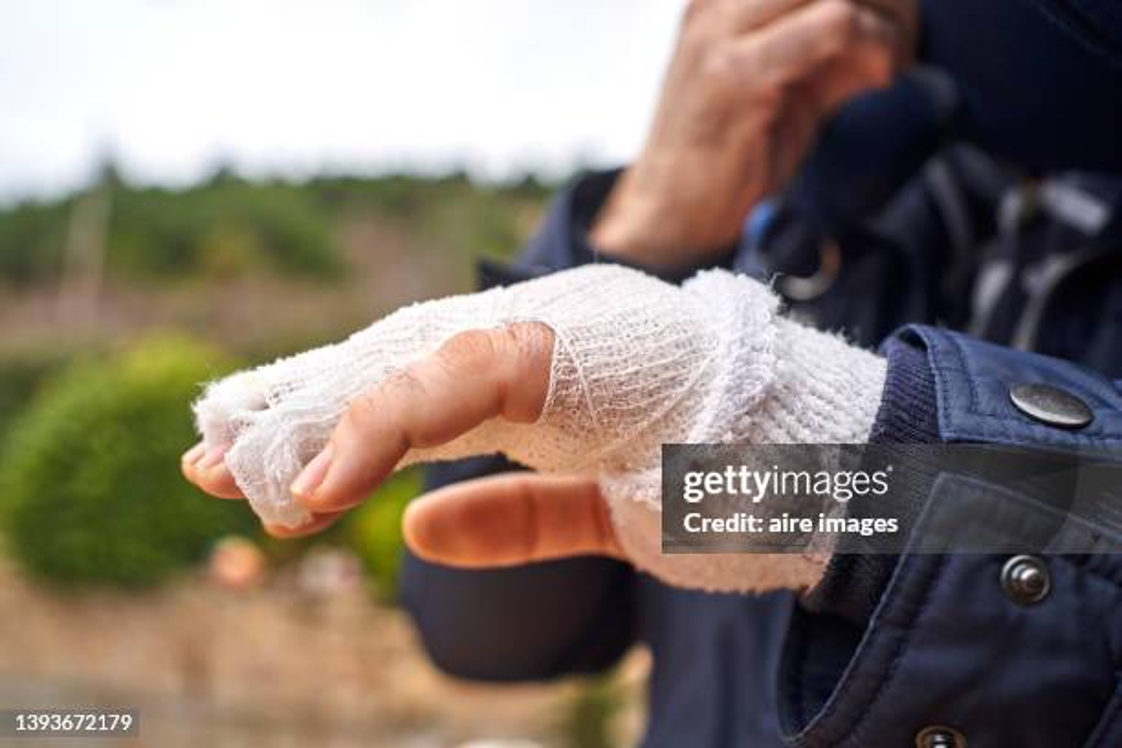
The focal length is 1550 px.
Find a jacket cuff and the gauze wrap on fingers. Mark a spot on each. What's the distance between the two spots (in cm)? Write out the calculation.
Jacket cuff: at (891, 426), depth ~ 34.3 cm
Gauze wrap on fingers: at (591, 396), depth ~ 33.7 cm
Difference in the image plane ~ 6.7 cm
Depth difference = 34.3 - 33.7 = 0.6 cm
Distance = sqrt(difference in the image plane**2 + depth difference**2) = sqrt(6.7**2 + 0.6**2) = 6.7 cm
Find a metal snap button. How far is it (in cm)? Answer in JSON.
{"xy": [1051, 406], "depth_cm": 34.5}
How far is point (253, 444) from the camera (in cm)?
32.1
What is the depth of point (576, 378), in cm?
33.3
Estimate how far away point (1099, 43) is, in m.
0.398
